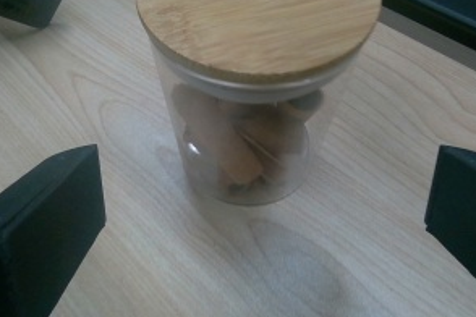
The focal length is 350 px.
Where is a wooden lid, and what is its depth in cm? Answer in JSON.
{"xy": [258, 8], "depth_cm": 9.2}
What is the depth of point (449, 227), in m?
0.079
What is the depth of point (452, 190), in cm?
7.8
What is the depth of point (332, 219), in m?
0.151
